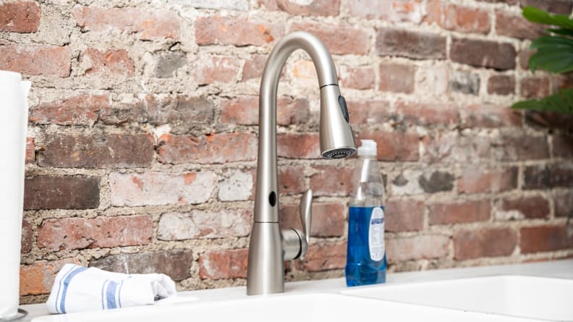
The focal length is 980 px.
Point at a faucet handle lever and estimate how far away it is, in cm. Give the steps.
Pixel: (305, 220)
Opposite edges: (303, 258), (307, 189)
Apparent span = sqrt((307 - 303)^2 + (258 - 189)^2) = 69 px
Actual span: about 11.0 cm
Depth = focal length * actual span / apparent span = 980 * 11.0 / 69 = 156.2 cm
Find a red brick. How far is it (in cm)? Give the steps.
Pixel: (97, 151)
Opposite edges: (39, 153), (153, 150)
Apparent span = sqrt((153 - 39)^2 + (153 - 150)^2) = 114 px
Actual span: about 18.3 cm
Depth = focal length * actual span / apparent span = 980 * 18.3 / 114 = 157.3 cm
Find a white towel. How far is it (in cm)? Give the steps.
Pixel: (105, 290)
Opposite edges: (50, 293), (174, 287)
Apparent span = sqrt((174 - 50)^2 + (293 - 287)^2) = 124 px
Actual span: about 18.2 cm
Depth = focal length * actual span / apparent span = 980 * 18.2 / 124 = 143.8 cm
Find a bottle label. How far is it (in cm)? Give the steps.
Pixel: (376, 234)
Opposite edges: (376, 260), (377, 207)
Apparent span = sqrt((377 - 376)^2 + (260 - 207)^2) = 53 px
Actual span: about 8.9 cm
Depth = focal length * actual span / apparent span = 980 * 8.9 / 53 = 164.6 cm
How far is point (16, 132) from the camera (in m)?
1.35
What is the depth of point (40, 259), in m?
1.53
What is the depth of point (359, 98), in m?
1.80
